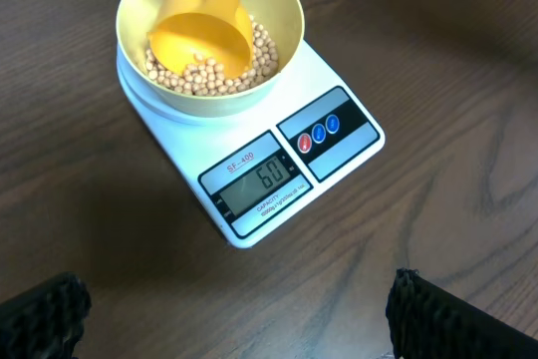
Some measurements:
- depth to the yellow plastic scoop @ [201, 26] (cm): 21
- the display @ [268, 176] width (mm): 20
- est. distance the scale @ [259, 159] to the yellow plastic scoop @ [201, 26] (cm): 10
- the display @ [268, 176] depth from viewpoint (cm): 24
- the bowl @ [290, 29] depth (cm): 22
